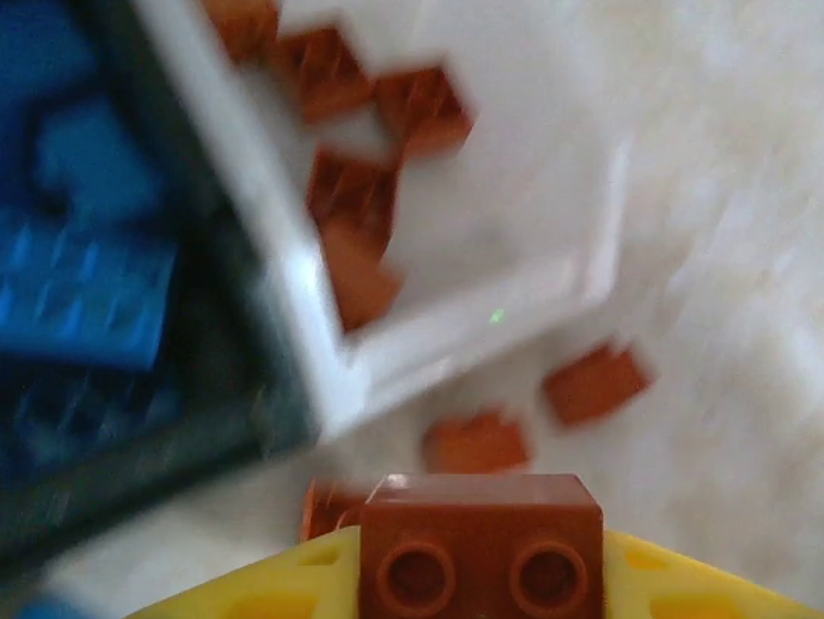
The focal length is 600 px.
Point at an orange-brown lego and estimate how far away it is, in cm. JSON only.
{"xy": [480, 595], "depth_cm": 7.8}
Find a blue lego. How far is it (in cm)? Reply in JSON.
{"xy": [81, 298], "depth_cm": 15.8}
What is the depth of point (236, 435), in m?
0.17
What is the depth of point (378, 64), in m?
0.26
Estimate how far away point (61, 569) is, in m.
0.18
